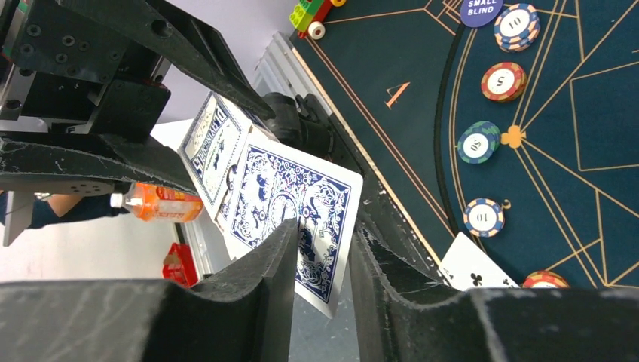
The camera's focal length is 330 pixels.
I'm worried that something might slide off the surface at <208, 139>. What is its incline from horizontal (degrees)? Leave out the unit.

4

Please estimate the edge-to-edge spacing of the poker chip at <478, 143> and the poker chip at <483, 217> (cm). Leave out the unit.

4

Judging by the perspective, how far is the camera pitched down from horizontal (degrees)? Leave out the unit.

43

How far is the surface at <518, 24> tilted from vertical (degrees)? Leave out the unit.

88

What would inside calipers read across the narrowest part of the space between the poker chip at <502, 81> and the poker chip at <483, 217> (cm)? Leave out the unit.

10

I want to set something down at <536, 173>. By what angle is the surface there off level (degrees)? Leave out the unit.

0

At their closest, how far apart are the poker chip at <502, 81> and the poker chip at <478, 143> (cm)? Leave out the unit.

2

